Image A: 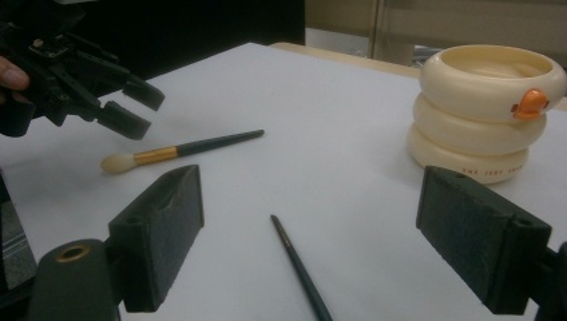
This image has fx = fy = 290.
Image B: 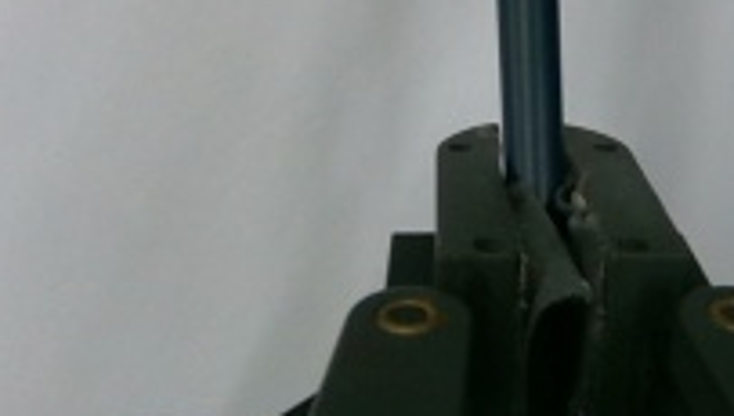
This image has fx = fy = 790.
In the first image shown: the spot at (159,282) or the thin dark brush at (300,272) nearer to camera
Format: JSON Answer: {"result": "spot at (159,282)"}
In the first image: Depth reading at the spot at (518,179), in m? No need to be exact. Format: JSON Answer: {"result_m": 0.26}
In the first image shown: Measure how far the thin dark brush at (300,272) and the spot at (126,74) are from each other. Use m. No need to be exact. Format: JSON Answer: {"result_m": 0.27}
